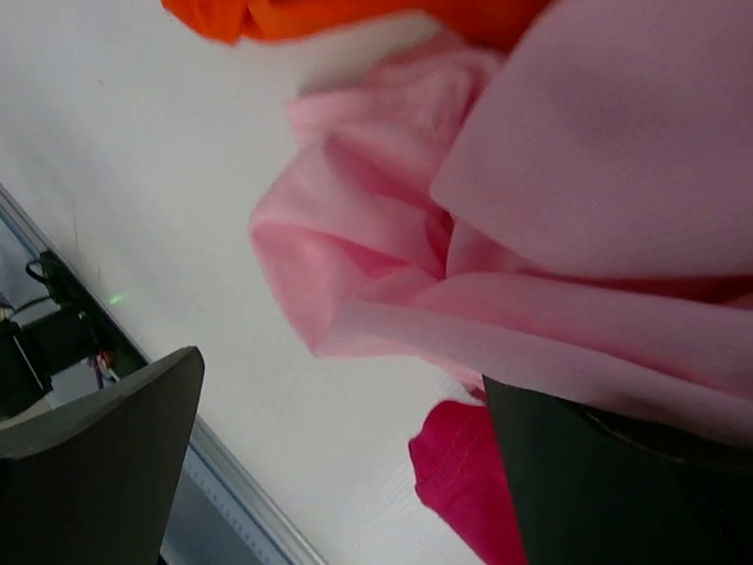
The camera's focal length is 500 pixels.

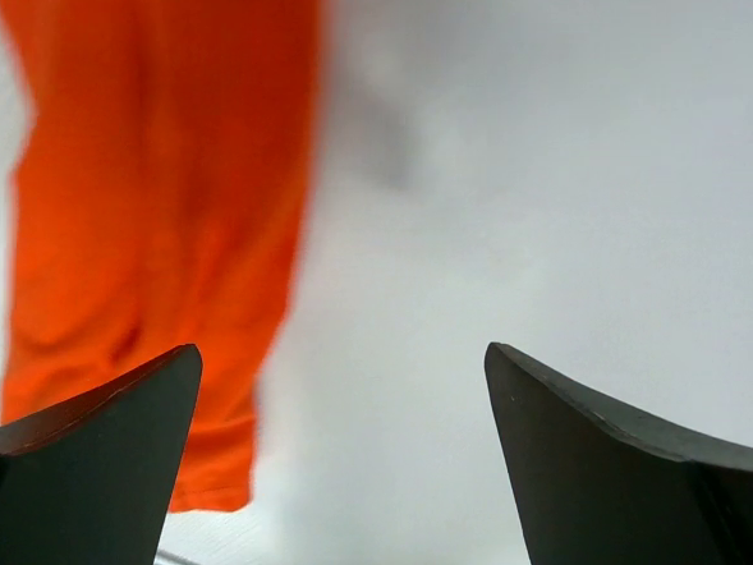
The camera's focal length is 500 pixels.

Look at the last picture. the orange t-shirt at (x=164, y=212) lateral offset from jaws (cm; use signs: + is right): -6.9
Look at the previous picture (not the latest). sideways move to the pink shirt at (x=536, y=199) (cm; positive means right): +4.2
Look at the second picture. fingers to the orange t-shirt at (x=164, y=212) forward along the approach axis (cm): 6.6
